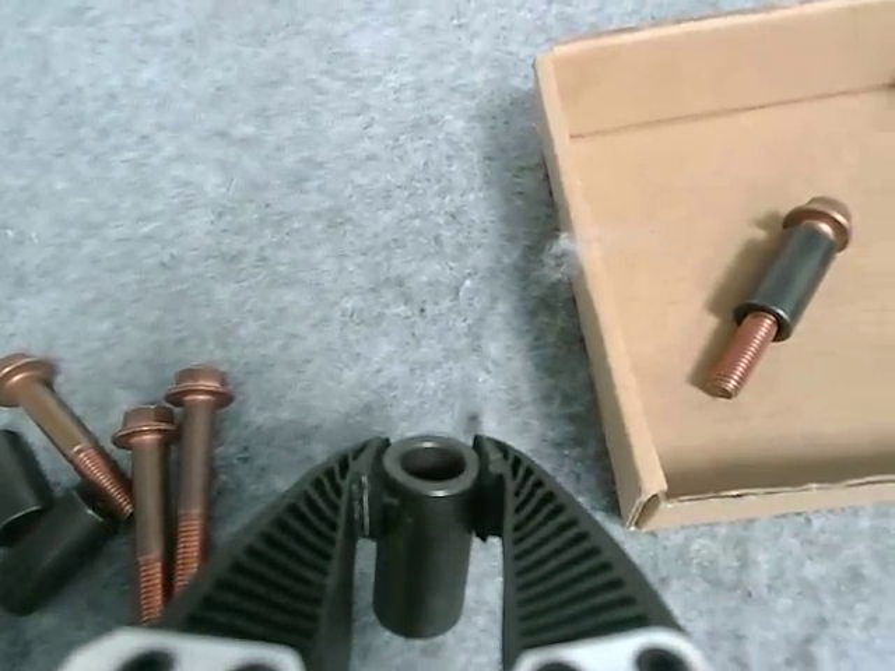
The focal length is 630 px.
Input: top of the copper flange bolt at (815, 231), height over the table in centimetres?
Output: About 1.6 cm.
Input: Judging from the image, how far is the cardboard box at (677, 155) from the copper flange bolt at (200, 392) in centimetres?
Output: About 18.6 cm.
